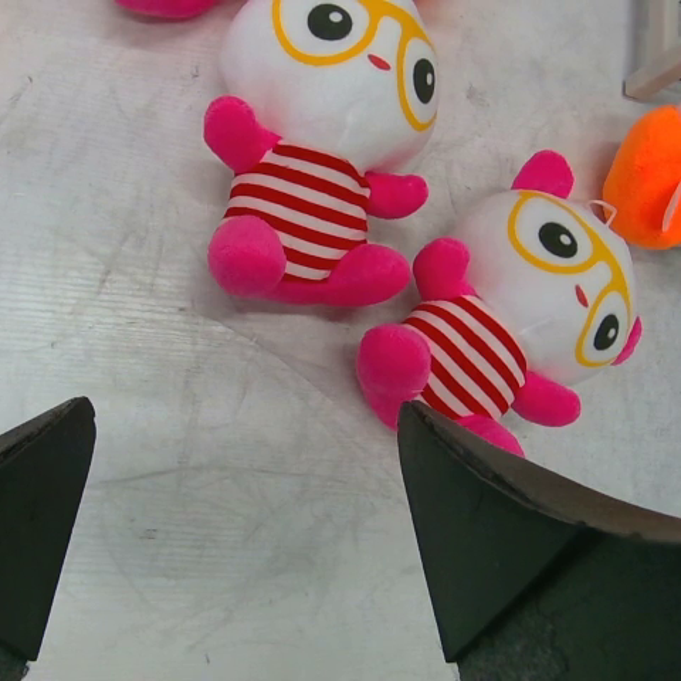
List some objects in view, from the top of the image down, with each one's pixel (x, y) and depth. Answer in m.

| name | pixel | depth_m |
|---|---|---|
| pink panda plush toy | [319, 121] | 0.275 |
| pink panda plush toy | [531, 295] | 0.297 |

